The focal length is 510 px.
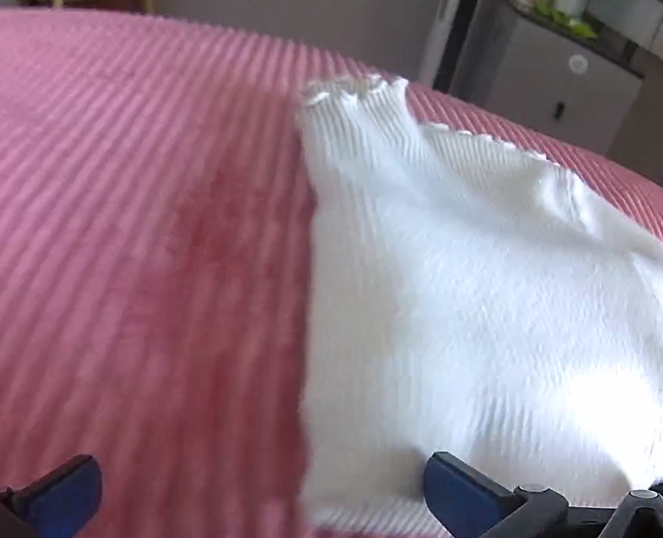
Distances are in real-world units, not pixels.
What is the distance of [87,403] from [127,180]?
0.152 meters

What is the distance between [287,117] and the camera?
1.229 ft

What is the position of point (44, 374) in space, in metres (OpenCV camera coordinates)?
(-0.119, 0.042, 0.186)

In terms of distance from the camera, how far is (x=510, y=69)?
4.132 feet

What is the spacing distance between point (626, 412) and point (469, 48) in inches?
57.93

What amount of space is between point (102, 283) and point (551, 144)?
0.448 metres

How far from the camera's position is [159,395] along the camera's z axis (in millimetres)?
189

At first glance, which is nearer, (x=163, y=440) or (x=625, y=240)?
(x=163, y=440)

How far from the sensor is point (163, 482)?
0.162 metres

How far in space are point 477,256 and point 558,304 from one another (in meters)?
0.046

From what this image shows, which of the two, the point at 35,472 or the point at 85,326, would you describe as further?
the point at 85,326

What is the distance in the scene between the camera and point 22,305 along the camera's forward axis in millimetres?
206

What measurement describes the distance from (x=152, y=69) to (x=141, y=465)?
1.153 feet

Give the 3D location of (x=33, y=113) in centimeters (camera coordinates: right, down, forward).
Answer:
(-21.2, -12.2, 31.9)

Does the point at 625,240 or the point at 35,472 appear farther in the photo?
the point at 625,240

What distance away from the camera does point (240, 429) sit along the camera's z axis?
0.187 meters

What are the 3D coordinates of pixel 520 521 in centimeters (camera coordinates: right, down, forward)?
(3.7, 4.6, 8.3)

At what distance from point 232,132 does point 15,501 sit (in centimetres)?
30.0

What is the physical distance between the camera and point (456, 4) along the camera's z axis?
1.333m

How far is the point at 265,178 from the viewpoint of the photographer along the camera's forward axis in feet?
1.023

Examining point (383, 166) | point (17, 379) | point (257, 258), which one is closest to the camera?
point (17, 379)

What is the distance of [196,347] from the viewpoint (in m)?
0.211

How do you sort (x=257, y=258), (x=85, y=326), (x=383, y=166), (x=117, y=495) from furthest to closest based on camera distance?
(x=383, y=166), (x=257, y=258), (x=85, y=326), (x=117, y=495)
